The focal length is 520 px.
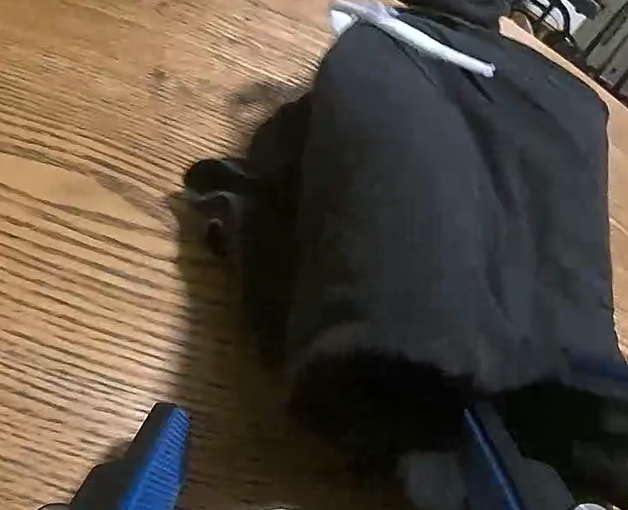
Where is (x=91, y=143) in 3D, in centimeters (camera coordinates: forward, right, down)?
(17.0, -7.9, -4.0)

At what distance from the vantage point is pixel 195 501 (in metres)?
0.119

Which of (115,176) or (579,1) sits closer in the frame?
(115,176)

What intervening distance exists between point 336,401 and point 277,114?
13.6cm

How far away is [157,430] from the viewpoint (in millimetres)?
98

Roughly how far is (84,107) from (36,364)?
0.340 feet

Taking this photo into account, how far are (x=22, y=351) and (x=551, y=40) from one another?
2666 millimetres

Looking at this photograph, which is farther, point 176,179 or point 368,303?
point 176,179

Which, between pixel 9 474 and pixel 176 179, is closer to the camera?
pixel 9 474

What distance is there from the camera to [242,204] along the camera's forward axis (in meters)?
0.164

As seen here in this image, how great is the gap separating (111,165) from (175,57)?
0.266 ft

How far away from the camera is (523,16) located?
2129mm

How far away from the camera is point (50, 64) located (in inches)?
7.28

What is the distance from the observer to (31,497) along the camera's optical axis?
101mm

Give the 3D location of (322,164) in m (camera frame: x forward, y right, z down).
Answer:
(0.145, 0.002, -0.025)

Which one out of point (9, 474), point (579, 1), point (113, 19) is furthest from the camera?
point (579, 1)

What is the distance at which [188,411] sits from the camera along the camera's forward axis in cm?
13.2

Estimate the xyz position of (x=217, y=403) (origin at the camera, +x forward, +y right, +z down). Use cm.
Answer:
(13.8, -2.7, 4.1)

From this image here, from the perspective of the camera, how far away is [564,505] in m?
0.075

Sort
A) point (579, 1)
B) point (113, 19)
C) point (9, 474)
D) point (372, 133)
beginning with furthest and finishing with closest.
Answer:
point (579, 1)
point (113, 19)
point (372, 133)
point (9, 474)

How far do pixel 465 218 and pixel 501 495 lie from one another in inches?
2.86

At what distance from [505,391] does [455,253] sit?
3.6cm

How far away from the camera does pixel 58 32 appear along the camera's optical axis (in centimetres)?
19.9
